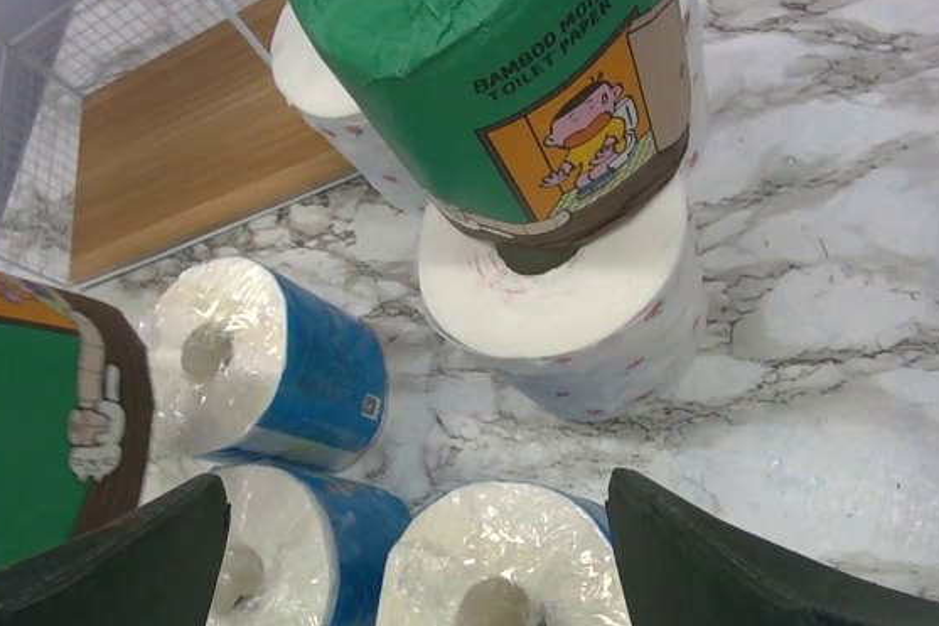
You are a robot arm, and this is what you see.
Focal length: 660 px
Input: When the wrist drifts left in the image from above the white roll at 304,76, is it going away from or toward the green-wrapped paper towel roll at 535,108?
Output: Away from.
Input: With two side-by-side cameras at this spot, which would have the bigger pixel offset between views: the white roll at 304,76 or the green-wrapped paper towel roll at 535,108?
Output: The green-wrapped paper towel roll.
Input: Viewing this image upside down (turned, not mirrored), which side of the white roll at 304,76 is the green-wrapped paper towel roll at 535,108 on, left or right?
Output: Left.
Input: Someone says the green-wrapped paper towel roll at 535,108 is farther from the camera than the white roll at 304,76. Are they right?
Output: No.
